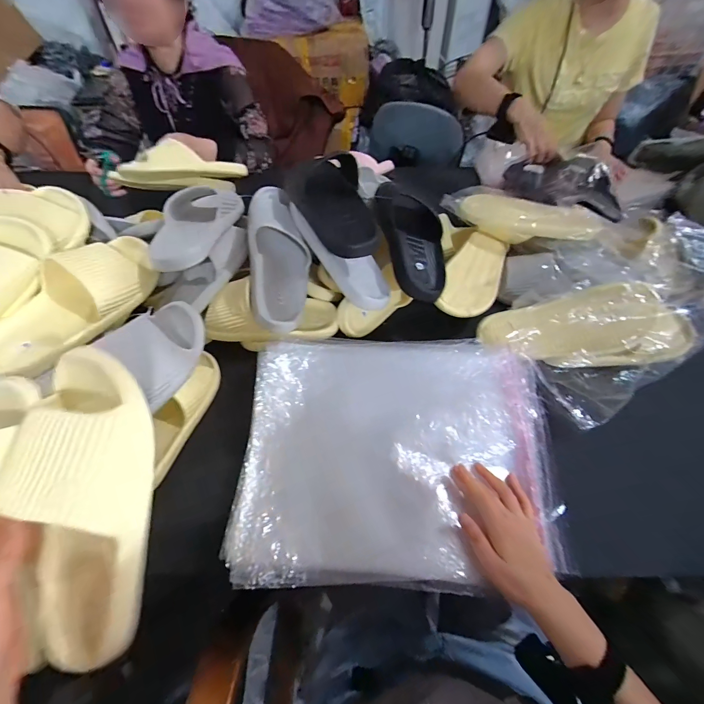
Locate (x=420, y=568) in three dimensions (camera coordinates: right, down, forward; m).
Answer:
(0.081, 0.256, 0.400)

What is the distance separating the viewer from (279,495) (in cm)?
43.5

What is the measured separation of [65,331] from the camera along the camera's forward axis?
0.472m

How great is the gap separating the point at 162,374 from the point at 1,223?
289 millimetres

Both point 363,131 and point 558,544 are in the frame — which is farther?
point 363,131

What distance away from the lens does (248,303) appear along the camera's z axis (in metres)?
0.555

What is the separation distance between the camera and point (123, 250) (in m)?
0.531

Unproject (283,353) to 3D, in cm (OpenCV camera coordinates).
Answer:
(-10.6, 0.3, 52.4)

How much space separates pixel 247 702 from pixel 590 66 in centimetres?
191.9

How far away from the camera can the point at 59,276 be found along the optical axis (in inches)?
18.10

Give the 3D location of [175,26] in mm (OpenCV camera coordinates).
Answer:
(-446, -819, 854)

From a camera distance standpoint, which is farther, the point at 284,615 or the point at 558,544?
the point at 284,615

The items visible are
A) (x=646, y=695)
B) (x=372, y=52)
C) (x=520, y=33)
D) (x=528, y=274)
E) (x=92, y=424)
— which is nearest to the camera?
(x=92, y=424)

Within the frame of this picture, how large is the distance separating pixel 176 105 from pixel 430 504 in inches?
48.34

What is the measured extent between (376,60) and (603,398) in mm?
2562

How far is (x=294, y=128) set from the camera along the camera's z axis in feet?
4.394

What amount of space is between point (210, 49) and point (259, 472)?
1117 millimetres

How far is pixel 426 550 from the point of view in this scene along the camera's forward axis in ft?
1.344

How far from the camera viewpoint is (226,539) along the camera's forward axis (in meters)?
0.398

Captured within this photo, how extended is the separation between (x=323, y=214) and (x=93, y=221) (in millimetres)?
421

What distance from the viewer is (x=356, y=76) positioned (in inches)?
77.92

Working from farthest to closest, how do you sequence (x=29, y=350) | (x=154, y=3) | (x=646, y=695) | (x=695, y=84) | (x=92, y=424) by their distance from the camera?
(x=695, y=84), (x=154, y=3), (x=29, y=350), (x=646, y=695), (x=92, y=424)

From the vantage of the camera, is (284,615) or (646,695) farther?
(284,615)
